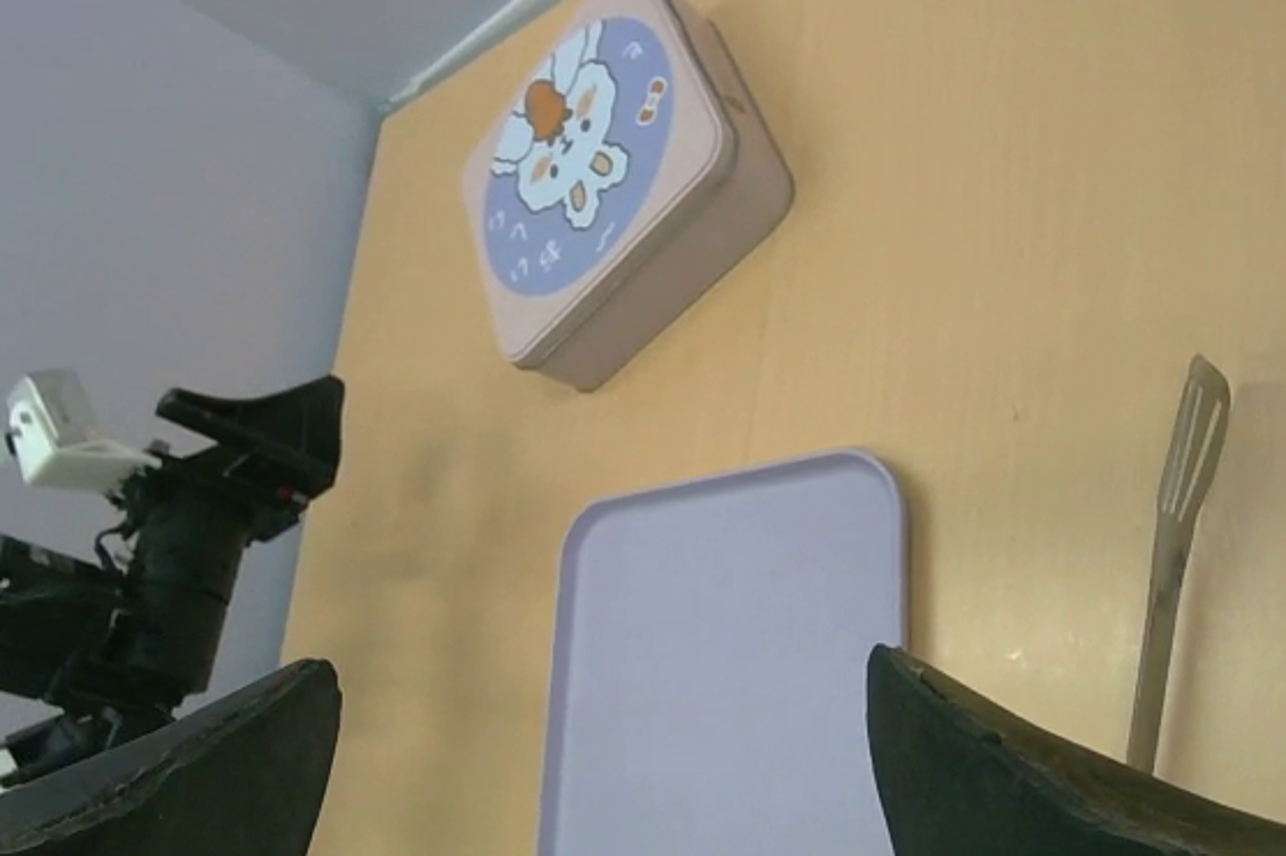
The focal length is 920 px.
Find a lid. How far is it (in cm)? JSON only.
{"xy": [604, 151], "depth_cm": 49.1}
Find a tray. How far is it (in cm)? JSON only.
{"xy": [727, 602], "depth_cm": 45.6}
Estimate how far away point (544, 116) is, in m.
0.537
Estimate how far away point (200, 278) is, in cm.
79.3
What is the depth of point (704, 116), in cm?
44.2
